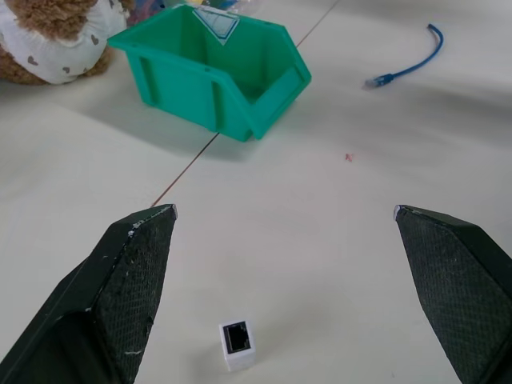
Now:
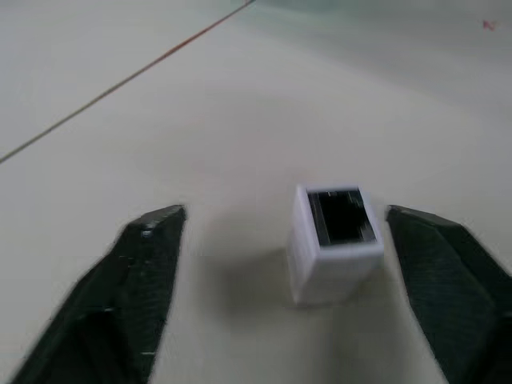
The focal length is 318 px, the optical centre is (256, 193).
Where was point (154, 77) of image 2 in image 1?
hidden
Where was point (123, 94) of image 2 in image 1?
hidden
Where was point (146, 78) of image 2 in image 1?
hidden
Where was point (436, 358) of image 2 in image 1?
on the gripper
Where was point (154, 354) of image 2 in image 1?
on the gripper
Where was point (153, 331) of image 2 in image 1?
on the gripper
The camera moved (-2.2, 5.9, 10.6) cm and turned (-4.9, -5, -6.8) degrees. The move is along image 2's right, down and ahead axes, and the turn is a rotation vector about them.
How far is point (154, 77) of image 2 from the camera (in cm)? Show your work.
Match in image 1: hidden, so can't triangulate
Depth ≈ 16.6 cm
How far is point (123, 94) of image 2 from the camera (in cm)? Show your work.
Match in image 1: hidden, so can't triangulate
Depth ≈ 15.8 cm
